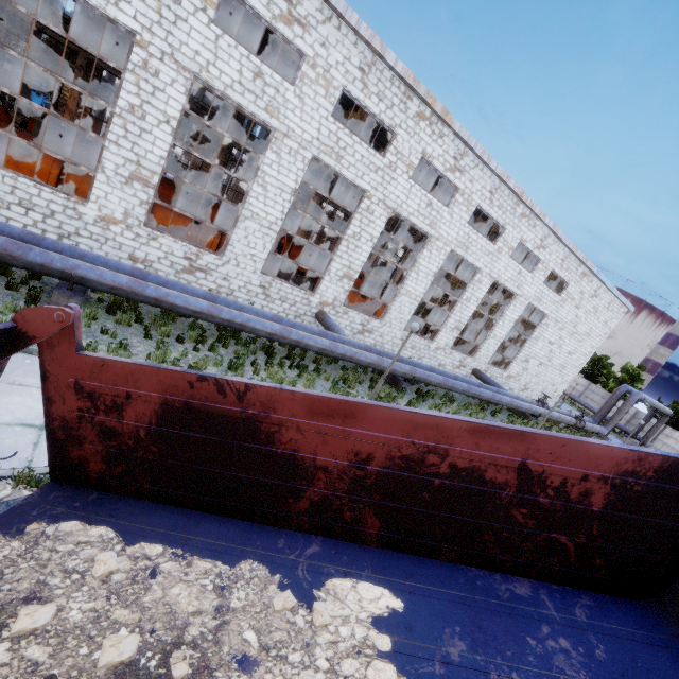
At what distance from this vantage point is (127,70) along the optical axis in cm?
1001

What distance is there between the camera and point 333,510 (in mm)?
3012

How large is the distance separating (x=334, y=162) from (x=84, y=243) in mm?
9551

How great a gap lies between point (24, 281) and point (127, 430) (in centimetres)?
843

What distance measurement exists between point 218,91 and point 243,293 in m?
7.08

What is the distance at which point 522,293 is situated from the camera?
2262 centimetres

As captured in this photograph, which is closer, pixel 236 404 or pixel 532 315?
pixel 236 404

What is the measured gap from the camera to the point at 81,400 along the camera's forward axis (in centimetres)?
303

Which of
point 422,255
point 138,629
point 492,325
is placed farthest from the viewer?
point 492,325

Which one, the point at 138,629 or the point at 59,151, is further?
the point at 59,151

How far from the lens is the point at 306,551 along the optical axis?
9.59ft

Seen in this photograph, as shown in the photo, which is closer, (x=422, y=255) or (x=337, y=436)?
(x=337, y=436)

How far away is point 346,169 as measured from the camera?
14000 millimetres

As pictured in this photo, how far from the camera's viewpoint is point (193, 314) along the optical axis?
9.70 meters

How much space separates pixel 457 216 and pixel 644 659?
17.8m

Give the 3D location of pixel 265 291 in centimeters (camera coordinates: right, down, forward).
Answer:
(-326, -214, 1502)

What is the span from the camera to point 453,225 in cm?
1762

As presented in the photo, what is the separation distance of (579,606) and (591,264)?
27506mm

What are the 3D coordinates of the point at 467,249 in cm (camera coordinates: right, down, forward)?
(708, -496, 1880)

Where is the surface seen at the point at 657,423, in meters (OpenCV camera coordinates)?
(33.14, 8.80, 35.41)

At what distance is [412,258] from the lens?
39.0 metres

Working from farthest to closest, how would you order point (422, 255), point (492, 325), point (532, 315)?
point (532, 315) → point (492, 325) → point (422, 255)

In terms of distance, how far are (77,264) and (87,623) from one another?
8384 mm
